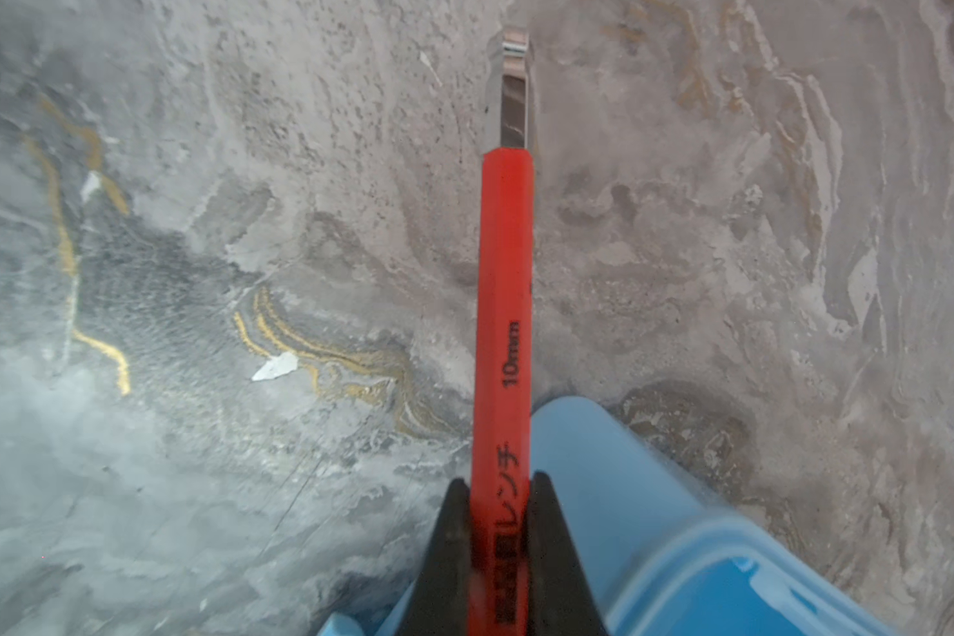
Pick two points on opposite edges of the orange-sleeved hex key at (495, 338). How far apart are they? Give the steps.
Actual size: about 1.1 cm
Endpoints: (477, 338), (530, 339)
Apparent size = sqrt((530 - 477)^2 + (339 - 338)^2) = 53 px
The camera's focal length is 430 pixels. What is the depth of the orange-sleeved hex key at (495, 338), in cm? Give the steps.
Distance from the camera = focal length * actual size / apparent size = 430 * 1.1 / 53 = 8.9 cm
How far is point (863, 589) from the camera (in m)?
0.27
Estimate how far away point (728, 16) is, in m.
0.15
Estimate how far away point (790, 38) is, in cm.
16.1
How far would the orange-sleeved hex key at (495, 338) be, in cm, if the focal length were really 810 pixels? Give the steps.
Distance from the camera = focal length * actual size / apparent size = 810 * 1.1 / 53 = 16.8 cm
